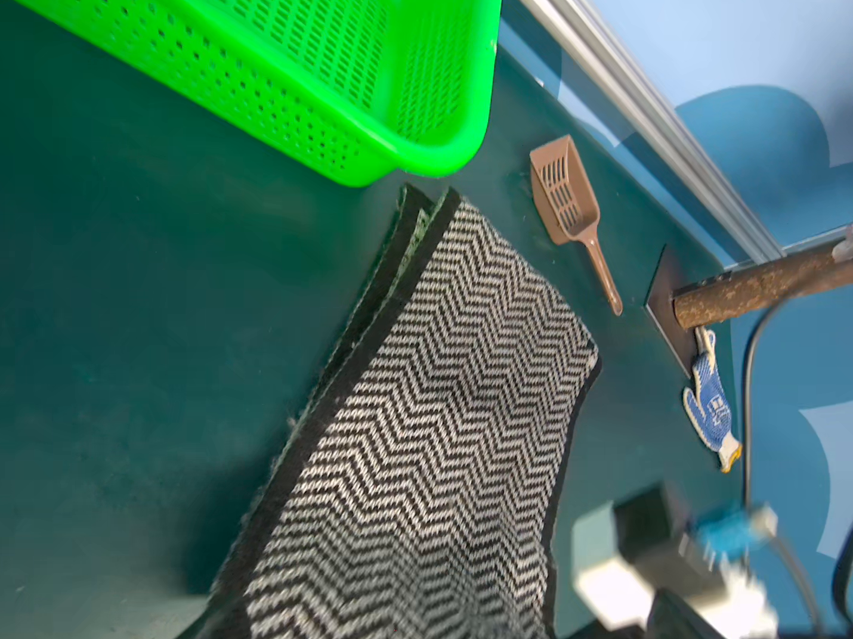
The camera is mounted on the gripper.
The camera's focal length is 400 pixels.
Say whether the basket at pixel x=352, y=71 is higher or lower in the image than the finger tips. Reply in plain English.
The basket at pixel x=352, y=71 is higher in the image.

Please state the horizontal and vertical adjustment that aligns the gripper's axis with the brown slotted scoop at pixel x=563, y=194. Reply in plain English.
The in-plane displacement from the gripper axis to the brown slotted scoop at pixel x=563, y=194 amounts to 12.7 cm right and 4.0 cm up.

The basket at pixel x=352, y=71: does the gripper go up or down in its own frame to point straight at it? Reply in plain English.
To aim directly at the basket at pixel x=352, y=71, the end effector must shift, in its own frame, up.

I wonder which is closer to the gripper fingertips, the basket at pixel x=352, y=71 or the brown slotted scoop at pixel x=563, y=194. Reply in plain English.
In the comparison of the basket at pixel x=352, y=71 and the brown slotted scoop, the gripper's nearest is the basket.

